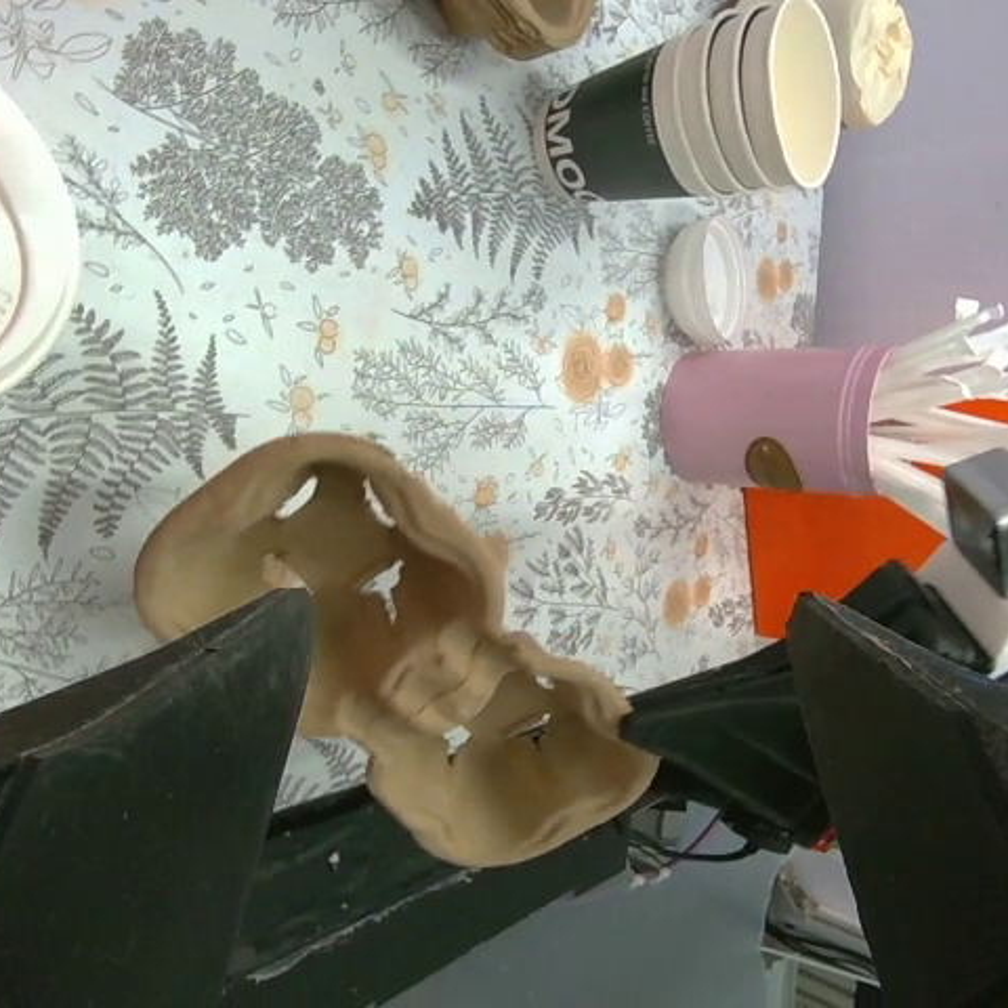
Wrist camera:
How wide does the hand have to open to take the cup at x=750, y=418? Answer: roughly 3.8 inches
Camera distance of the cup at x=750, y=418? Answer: roughly 22.7 inches
